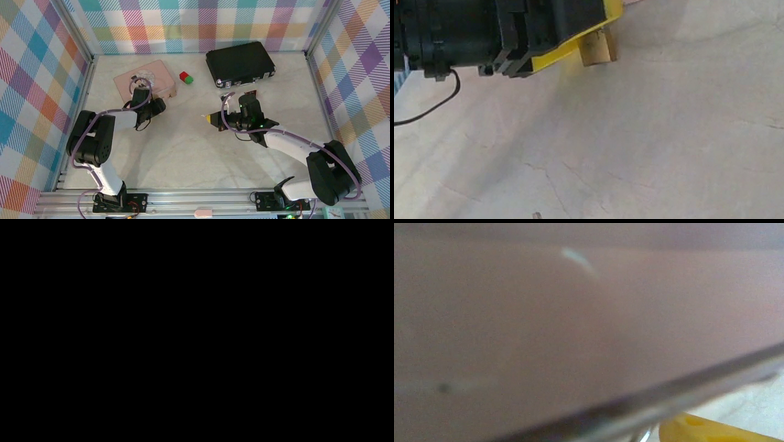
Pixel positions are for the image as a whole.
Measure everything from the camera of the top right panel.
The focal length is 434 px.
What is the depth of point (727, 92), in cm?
26.4
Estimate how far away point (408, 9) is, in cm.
25.4
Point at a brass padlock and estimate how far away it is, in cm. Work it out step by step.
Position in the image: (597, 49)
Edges: (579, 52), (616, 42)
Size in pixels = sqrt((616 - 579)**2 + (52 - 42)**2) = 38 px
Physical size ~ 3.1 cm
Depth = focal length * physical size / size in pixels = 434 * 3.1 / 38 = 35.4 cm
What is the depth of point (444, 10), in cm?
26.2
